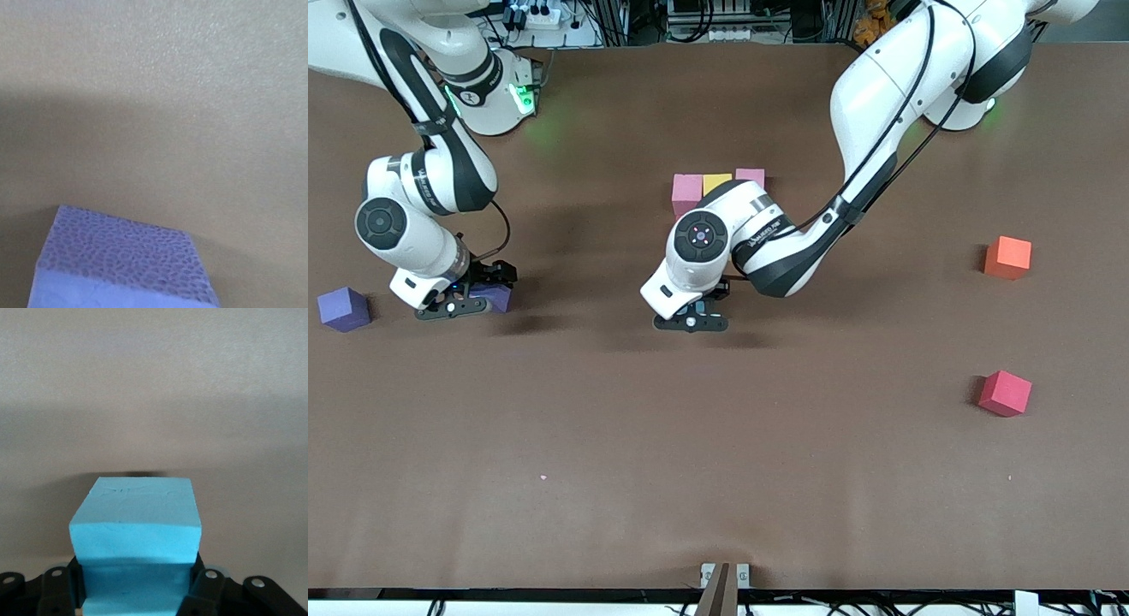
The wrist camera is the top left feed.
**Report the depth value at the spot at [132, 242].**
15.2 centimetres.

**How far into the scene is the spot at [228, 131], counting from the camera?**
17.0 centimetres.

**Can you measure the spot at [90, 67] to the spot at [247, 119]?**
6.7 centimetres.

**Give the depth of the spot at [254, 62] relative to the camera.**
16.6 centimetres.

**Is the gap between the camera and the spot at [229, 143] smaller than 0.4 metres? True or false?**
True.

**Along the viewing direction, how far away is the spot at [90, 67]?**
16.1 centimetres.

